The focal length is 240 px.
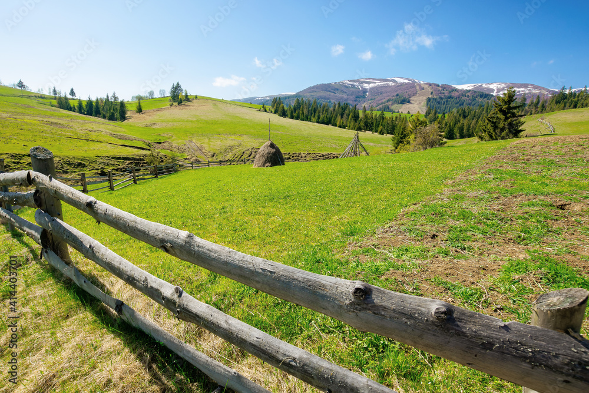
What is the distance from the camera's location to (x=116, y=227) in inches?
134

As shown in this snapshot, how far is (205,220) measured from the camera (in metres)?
9.03

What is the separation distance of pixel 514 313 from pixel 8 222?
11.7 metres

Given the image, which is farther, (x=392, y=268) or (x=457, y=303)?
(x=392, y=268)

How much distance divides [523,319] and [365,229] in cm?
383

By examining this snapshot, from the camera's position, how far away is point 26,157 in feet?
112

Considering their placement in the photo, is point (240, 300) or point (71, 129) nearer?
point (240, 300)

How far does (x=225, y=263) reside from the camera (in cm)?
250

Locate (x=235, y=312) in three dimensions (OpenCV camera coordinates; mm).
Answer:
(-972, 1924, 3932)

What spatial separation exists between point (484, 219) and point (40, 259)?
11136mm

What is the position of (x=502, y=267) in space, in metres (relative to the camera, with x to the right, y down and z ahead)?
(3.91, 1.33, 4.46)

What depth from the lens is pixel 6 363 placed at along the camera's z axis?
2967 millimetres

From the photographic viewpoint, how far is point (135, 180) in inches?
1002

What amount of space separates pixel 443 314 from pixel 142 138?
75175 mm

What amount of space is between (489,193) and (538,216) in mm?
2525

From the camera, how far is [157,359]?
10.2ft

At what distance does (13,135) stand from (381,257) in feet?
226

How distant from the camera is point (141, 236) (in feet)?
10.2

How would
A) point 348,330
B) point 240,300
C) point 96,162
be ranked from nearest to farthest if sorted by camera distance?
point 348,330 → point 240,300 → point 96,162

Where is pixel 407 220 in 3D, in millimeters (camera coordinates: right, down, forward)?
(3361, 720, 7066)

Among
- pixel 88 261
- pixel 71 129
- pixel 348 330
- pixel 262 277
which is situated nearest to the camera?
pixel 262 277

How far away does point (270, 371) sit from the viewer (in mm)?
2947

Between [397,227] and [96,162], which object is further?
[96,162]
